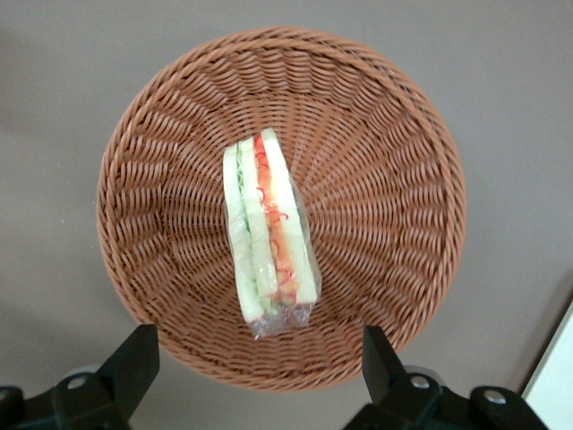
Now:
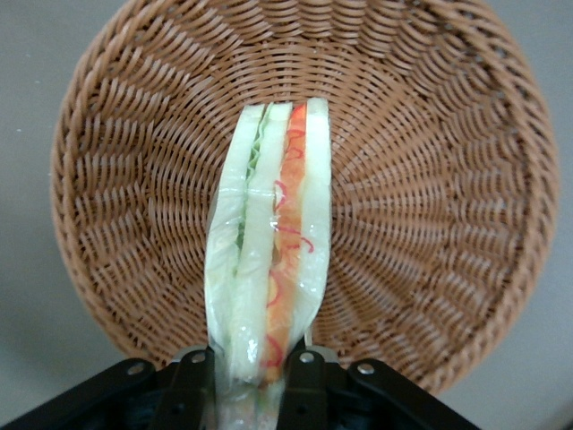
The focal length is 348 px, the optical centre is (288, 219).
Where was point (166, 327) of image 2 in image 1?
[211, 335]
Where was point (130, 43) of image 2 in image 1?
[134, 135]
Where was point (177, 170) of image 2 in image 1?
[187, 214]
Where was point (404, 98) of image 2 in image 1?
[333, 114]
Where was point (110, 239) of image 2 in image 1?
[152, 279]
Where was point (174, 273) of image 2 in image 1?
[205, 294]
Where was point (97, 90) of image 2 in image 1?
[119, 173]
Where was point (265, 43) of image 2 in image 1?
[224, 106]
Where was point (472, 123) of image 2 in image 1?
[384, 117]
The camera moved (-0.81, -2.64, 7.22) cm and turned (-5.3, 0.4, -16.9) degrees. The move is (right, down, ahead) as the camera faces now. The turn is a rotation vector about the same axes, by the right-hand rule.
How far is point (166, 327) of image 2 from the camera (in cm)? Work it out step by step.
In image 1: (211, 335)
Lens distortion: small
With the camera's turn undone = (211, 335) rotated by (5.3, -0.4, 16.9) degrees = (185, 274)
Shift in y = 274 - 327 = -53 px
Pixels from centre = 274 - 219 = 55 px
Depth = (focal length · move down - pixels from centre · move ahead) / shift = (348 · (-2.64) - 55 · 7.22) / (-53) = (-918.72 - 397.1) / (-53) = -1315.82 / (-53) = 24.8 cm
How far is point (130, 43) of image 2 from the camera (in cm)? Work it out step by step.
In image 1: (134, 135)
Lens distortion: small
With the camera's turn undone = (134, 135) rotated by (5.3, -0.4, 16.9) degrees = (163, 57)
Shift in x = 163 - 130 = 33 px
Pixels from centre = 163 - 288 = -125 px
Depth = (focal length · move right - pixels from centre · move ahead) / shift = (348 · (-0.81) - (-125) · 7.22) / 33 = (-281.88 - (-902.5)) / 33 = 620.62 / 33 = 18.8 cm
